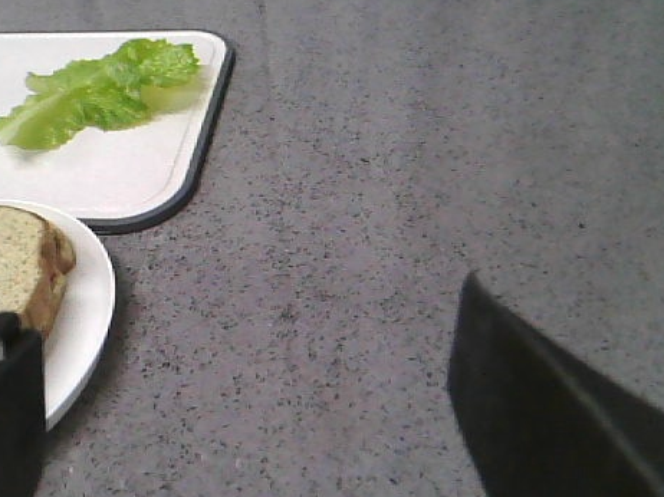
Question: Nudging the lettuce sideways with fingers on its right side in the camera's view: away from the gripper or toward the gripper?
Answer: away from the gripper

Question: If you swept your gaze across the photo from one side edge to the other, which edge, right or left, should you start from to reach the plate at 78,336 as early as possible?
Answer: left

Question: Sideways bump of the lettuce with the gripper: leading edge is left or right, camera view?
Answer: left

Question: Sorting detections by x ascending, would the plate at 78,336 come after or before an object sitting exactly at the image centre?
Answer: before

